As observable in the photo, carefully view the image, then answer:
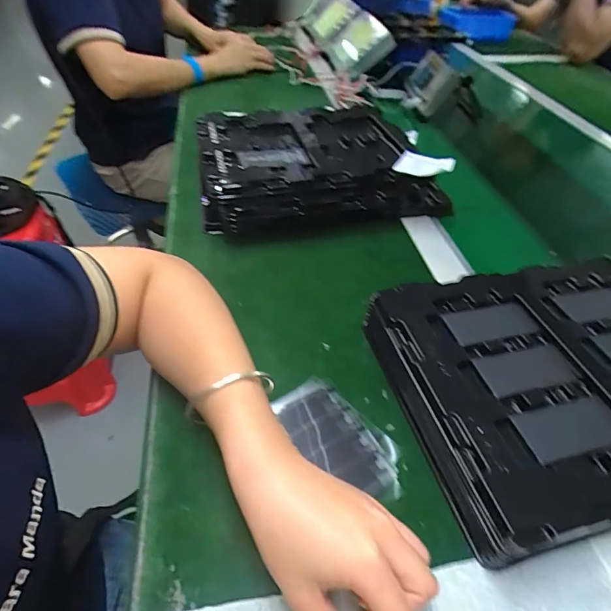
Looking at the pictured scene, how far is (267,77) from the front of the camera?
1.044m

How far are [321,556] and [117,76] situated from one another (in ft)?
2.730

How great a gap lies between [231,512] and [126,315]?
166 millimetres

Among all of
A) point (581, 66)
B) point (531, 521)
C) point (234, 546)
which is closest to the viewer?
point (531, 521)

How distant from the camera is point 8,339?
0.223 meters

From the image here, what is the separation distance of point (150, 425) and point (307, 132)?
1.497 feet

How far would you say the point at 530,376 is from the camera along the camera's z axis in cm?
31.8

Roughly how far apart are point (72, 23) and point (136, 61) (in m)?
0.134

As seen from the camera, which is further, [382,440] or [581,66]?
[581,66]

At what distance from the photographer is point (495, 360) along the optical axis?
1.081 ft

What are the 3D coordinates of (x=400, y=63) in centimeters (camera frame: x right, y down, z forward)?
(21.1, -53.7, 90.9)

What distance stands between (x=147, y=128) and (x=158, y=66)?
19.9cm

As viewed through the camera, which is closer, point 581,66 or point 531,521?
point 531,521

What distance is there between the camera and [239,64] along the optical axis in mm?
917

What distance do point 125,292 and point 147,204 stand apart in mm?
860

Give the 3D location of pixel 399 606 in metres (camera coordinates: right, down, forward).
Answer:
(0.048, 0.155, 0.210)

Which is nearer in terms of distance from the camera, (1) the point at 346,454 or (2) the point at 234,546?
(2) the point at 234,546

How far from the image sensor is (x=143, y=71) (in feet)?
2.418

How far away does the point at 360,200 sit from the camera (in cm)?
49.8

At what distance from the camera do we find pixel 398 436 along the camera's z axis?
0.329 m

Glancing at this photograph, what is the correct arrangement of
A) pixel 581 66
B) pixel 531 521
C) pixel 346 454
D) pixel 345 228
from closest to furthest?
pixel 531 521, pixel 346 454, pixel 345 228, pixel 581 66

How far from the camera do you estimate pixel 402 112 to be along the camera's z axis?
3.027ft

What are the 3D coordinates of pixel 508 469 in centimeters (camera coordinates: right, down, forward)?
(13.0, 10.5, 26.3)
